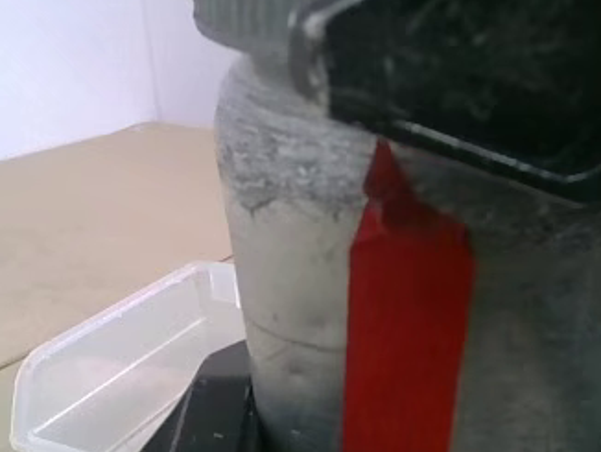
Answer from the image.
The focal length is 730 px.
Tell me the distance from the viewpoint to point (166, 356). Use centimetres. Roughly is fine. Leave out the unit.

28

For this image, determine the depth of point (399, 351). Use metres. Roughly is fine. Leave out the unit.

0.06

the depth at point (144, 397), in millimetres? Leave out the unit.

267

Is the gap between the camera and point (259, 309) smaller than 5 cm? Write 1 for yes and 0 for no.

0

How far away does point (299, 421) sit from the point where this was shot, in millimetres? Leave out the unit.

68

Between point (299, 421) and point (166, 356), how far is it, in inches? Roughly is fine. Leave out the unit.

9

